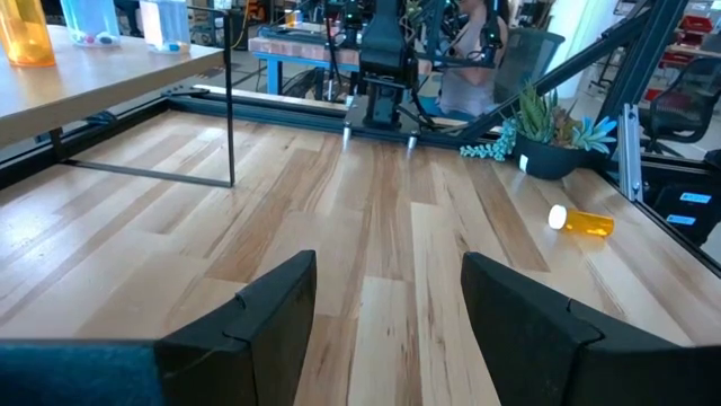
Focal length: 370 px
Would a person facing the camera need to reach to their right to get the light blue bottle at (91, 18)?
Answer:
yes
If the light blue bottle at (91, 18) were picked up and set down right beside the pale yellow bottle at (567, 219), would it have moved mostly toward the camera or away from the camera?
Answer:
away from the camera
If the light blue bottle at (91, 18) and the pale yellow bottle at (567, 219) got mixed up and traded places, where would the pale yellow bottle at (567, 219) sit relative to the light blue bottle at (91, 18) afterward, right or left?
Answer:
left
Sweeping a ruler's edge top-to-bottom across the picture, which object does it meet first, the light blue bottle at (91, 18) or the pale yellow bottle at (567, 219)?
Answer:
the light blue bottle
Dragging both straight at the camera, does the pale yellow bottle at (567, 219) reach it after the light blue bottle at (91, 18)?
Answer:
yes
